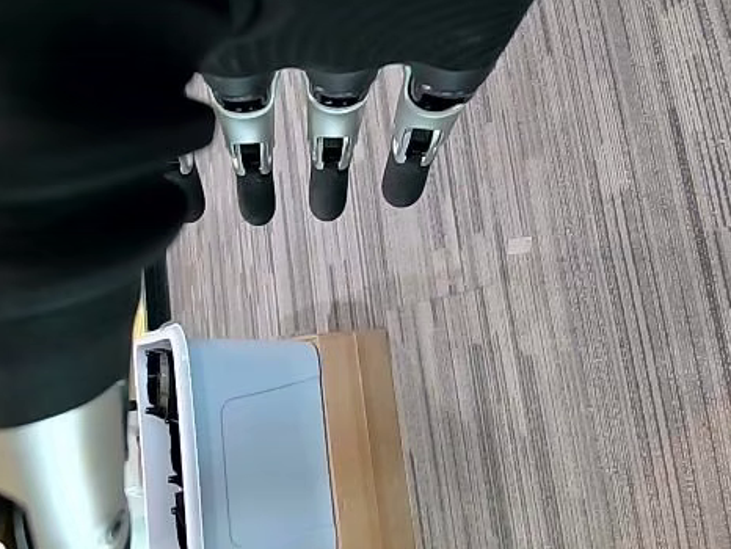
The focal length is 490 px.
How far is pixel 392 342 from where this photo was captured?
0.913 m

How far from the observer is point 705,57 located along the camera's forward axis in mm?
546

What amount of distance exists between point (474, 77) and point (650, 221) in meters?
0.566

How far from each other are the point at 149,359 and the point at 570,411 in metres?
0.684

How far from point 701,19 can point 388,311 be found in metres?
0.577

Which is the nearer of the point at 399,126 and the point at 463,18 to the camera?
the point at 463,18

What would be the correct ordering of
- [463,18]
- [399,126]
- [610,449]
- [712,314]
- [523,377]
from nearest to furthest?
1. [463,18]
2. [399,126]
3. [712,314]
4. [610,449]
5. [523,377]

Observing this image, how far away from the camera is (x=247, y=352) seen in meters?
0.769

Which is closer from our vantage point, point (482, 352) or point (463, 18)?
point (463, 18)

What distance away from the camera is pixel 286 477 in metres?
0.764

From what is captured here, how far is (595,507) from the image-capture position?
65.3 centimetres

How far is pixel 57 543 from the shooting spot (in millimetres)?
72

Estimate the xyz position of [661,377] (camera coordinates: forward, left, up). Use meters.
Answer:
(0.595, -0.325, -0.115)

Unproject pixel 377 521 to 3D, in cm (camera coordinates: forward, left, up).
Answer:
(83.9, -1.8, -41.8)

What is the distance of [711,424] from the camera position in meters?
0.562

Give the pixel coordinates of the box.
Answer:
(259, 480)

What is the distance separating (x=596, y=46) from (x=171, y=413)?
80.5 cm

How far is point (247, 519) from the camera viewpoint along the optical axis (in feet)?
2.322
